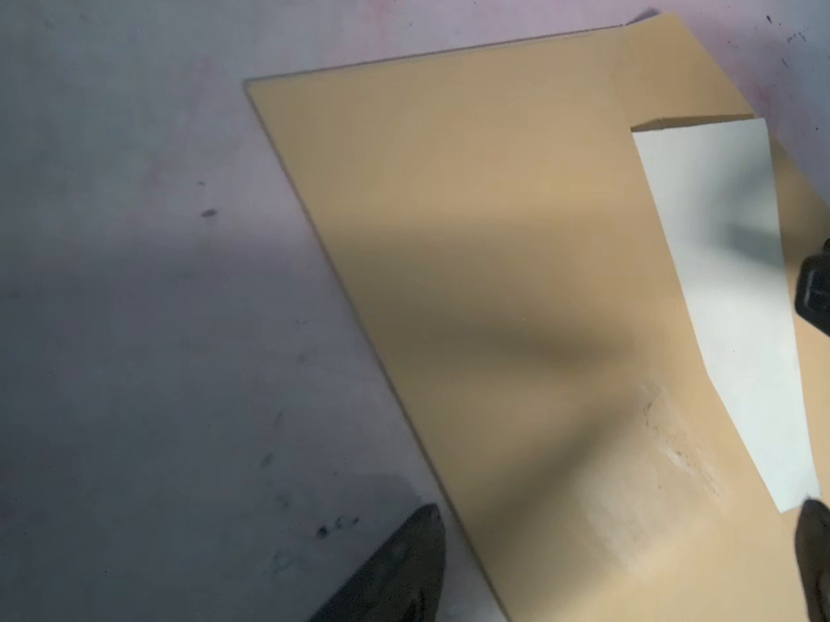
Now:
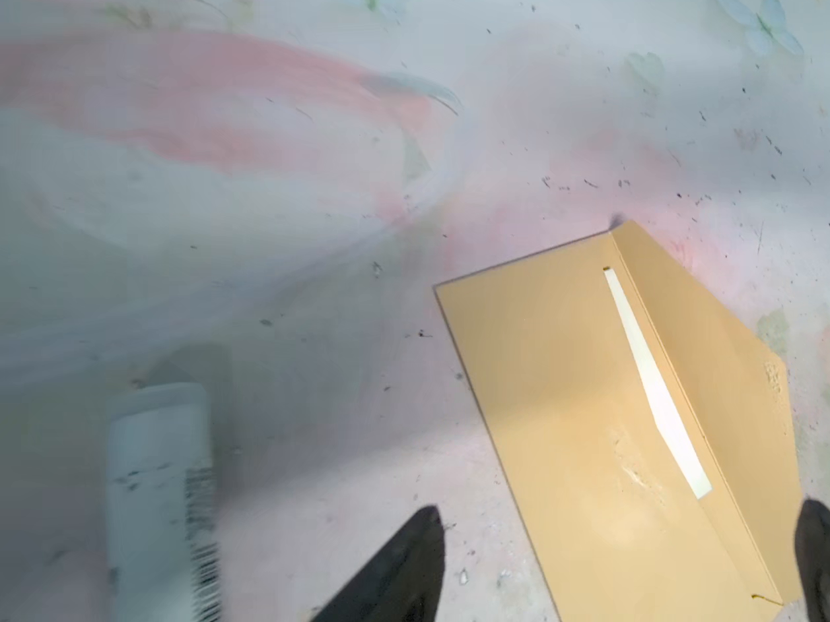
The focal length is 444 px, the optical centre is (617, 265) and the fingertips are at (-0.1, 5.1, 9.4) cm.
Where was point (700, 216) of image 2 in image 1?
[792, 60]
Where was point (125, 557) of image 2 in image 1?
out of view
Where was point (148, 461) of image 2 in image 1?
out of view
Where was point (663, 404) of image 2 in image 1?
[723, 333]
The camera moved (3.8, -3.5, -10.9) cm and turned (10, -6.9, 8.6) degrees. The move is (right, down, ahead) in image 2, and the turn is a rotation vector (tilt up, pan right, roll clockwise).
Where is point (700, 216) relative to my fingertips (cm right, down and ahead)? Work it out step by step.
Same point in image 1: (792, 60)
Lens distortion: small
Without the rotation = (792, 60) rotated by (-10, 6.9, -8.6) degrees = (815, 113)
Disparity in x = 815 - 700 = 115 px
Pixels from centre = 815 - 617 = 198 px
Depth = (focal length * move right - pixels from centre * move ahead) / disparity = (444 * 3.8 - 198 * (-10.9)) / 115 = (1687.2 - (-2158.2)) / 115 = 3845.4 / 115 = 33.4 cm
Right of the camera ~ 6.3 cm
Down from the camera ~ -3.5 cm
Offset = (right, down, depth) - fingertips = (6.3, -3.5, 33.4) - (-0.1, 5.1, 9.4) = (6.4, -8.6, 24.0) cm
Is that point where the fingertips would close? no
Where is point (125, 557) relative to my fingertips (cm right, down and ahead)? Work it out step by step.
Same point in image 1: out of view, so can't triangulate
Depth ~ 13.6 cm
Right of the camera ~ -15.2 cm
Down from the camera ~ 8.3 cm
Offset = (right, down, depth) - fingertips = (-15.2, 8.3, 13.6) - (-0.1, 5.1, 9.4) = (-15.1, 3.2, 4.2) cm
Is that point where the fingertips would close? no
